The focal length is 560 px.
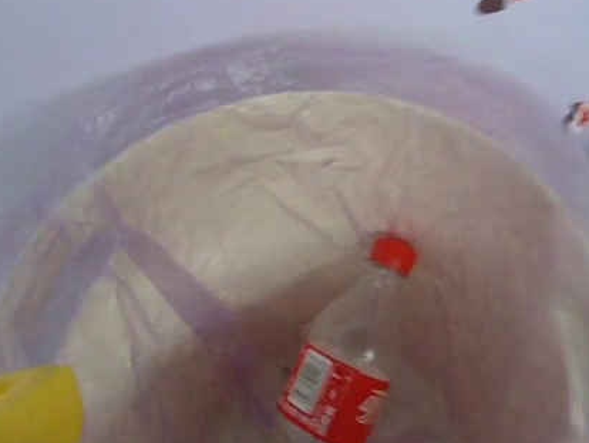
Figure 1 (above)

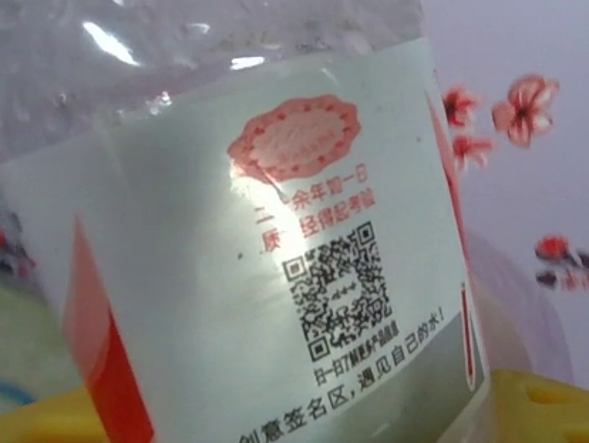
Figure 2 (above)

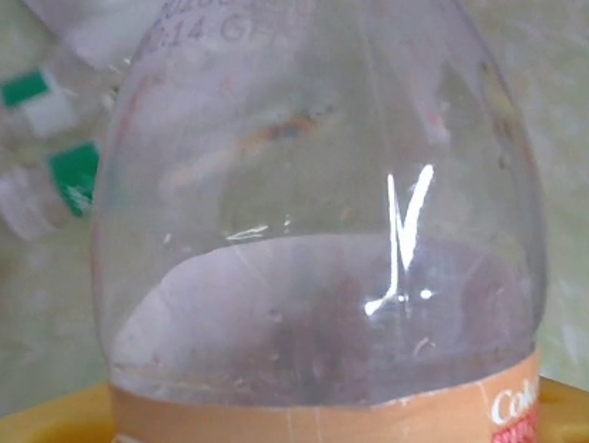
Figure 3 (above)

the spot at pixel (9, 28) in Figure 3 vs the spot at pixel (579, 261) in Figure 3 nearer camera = spot at pixel (579, 261) in Figure 3
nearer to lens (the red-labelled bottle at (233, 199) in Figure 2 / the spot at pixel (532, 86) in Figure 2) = red-labelled bottle at (233, 199) in Figure 2
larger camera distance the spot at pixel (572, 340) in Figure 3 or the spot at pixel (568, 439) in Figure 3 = spot at pixel (572, 340) in Figure 3
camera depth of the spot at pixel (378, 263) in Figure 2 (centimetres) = 6.3
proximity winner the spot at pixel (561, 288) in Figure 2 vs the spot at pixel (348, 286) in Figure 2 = spot at pixel (348, 286) in Figure 2
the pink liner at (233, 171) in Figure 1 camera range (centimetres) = 33.5
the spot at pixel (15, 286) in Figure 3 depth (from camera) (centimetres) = 33.6
